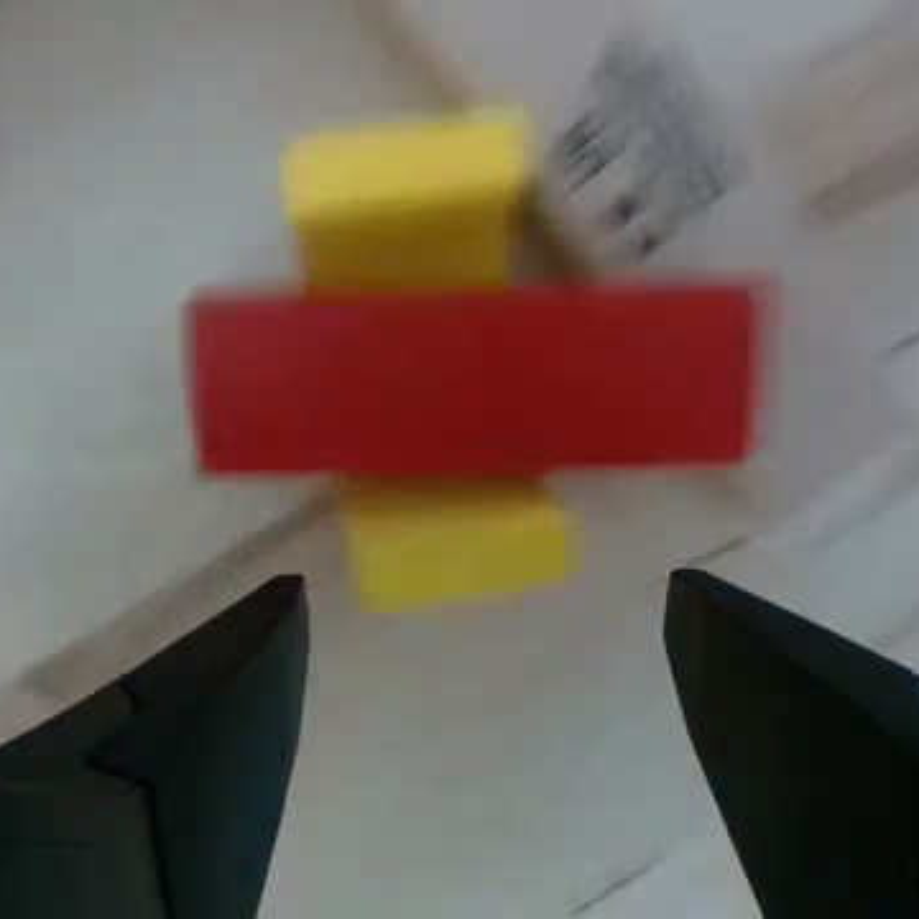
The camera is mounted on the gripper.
(1) How far left or right should I steer the arm to line up with the yellow block at x=455, y=539? Tell me briefly.
Solution: Close to 0.4 cm to the left.
(2) tool tip to the red block at x=478, y=381, in tool frame
Tell me briefly.
Solution: I'd say 0.1 cm to the left, 3.0 cm up and 0.6 cm forward.
(3) In the gripper frame, how far must I translate up or down so I'm aligned with the yellow block at x=455, y=539? Tell me briefly.
Solution: I'd say 0.9 cm up.
